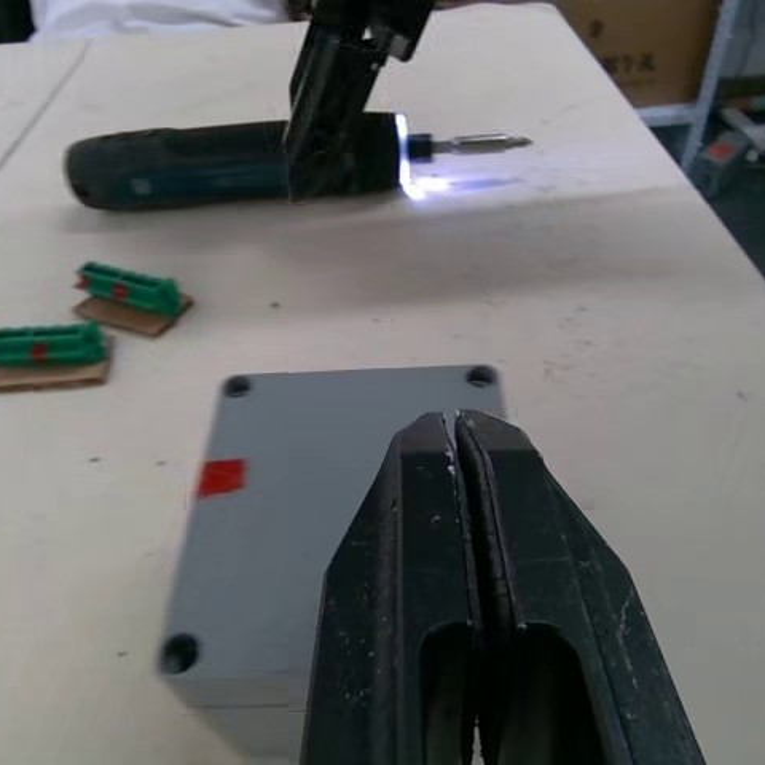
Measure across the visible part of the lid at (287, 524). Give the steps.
Real size ≈ 8.6 cm
Edge pixels: (183, 700), (381, 368)
Size in pixels = √((381 − 183)² + (700 − 368)²) = 387 px
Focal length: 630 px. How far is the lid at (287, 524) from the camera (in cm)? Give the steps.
Depth = focal length × real size / size in pixels = 630 × 8.6 / 387 = 14.0 cm
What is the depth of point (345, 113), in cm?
27.9
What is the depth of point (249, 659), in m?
0.12
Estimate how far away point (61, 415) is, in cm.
23.6
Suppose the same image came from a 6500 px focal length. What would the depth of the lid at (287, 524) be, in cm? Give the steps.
Depth = focal length × real size / size in pixels = 6500 × 8.6 / 387 = 144.4 cm
